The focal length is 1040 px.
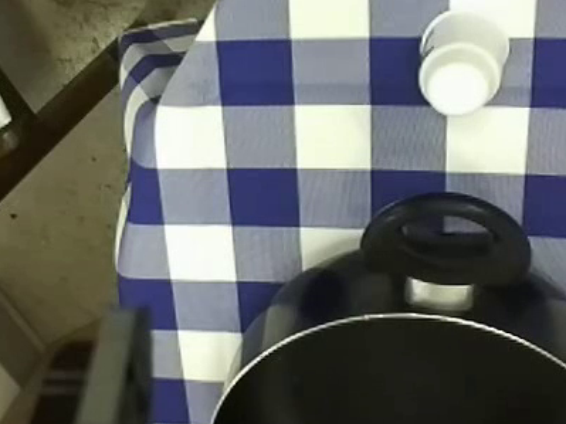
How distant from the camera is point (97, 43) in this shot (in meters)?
1.429

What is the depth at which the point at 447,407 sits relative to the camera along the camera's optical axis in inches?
27.27

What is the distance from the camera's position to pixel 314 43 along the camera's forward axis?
0.597 meters

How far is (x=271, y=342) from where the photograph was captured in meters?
0.588

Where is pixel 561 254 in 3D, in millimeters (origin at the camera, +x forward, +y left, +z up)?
(630, -166, -26)

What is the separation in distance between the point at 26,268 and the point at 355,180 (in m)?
1.142

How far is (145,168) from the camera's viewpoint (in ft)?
2.143

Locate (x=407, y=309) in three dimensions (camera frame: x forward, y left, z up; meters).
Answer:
(0.559, -0.066, -0.053)

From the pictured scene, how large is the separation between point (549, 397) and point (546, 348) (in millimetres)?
123

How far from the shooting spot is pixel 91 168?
5.086 ft

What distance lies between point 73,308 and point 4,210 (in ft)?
0.652

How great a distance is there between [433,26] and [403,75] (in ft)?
0.114

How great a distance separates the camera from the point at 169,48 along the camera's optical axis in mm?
733

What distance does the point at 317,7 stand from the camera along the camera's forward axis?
1.925ft

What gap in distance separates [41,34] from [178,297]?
846 millimetres

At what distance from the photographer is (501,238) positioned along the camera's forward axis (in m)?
0.523

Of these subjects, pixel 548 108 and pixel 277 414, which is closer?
pixel 548 108

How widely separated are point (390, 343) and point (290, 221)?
10.6 centimetres

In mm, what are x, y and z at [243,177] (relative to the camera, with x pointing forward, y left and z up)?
(643, 25, 21)

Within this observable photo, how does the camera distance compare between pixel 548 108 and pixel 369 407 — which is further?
pixel 369 407
